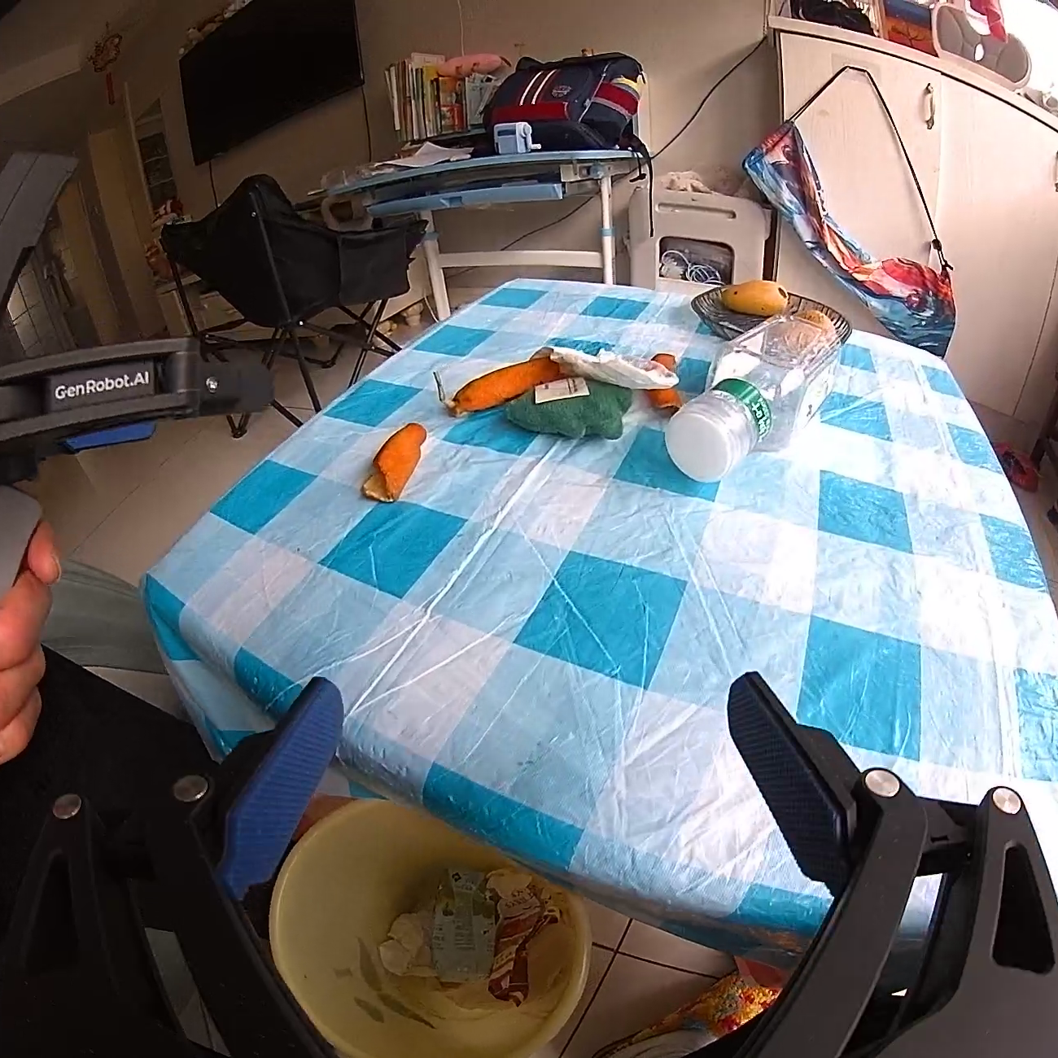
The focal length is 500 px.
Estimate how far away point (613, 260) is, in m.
1.195
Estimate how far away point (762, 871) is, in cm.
11.7
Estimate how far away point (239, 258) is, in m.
0.793
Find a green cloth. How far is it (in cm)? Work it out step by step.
Location: (596, 413)
Edge pixels: (504, 407), (627, 409)
Apparent size = √((627 − 504)² + (409 − 407)²) = 123 px
Real size ≈ 7.1 cm
Depth = focal length × real size / apparent size = 500 × 7.1 / 123 = 28.9 cm
